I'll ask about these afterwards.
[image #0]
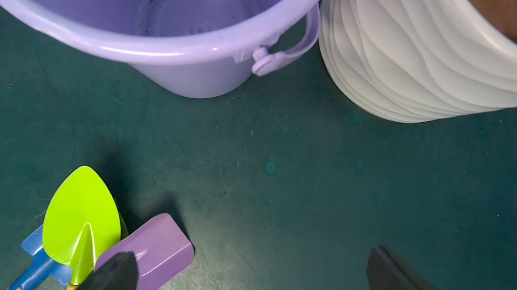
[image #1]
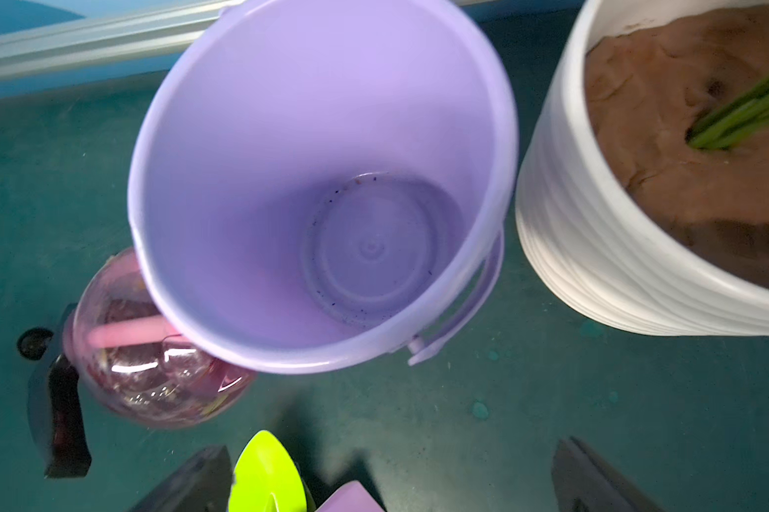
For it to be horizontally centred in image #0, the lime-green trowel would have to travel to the right.
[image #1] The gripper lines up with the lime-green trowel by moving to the left.
